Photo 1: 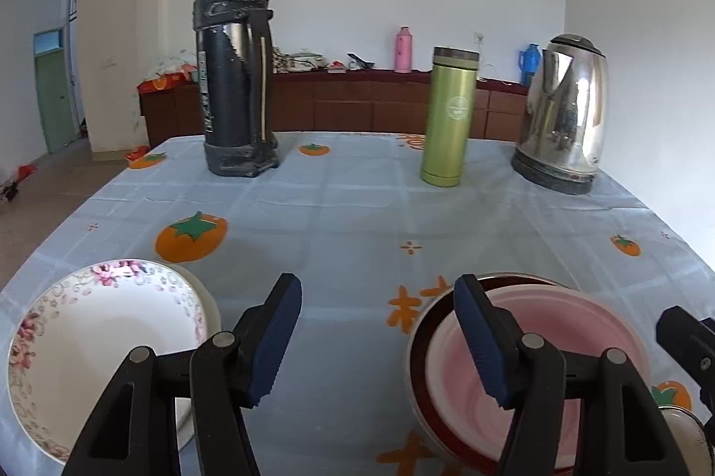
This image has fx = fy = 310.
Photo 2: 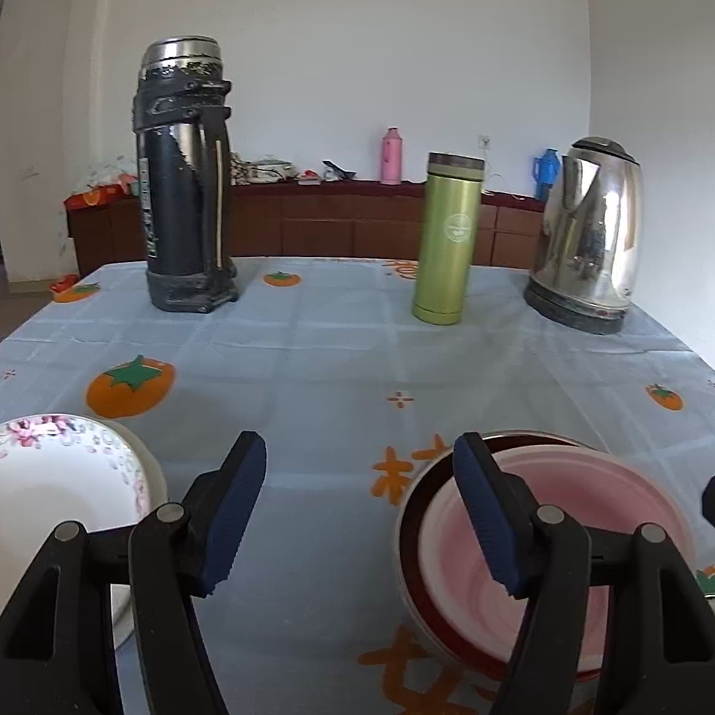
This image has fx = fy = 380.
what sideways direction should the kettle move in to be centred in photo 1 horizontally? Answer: Left.
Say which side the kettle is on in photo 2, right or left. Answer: Right.
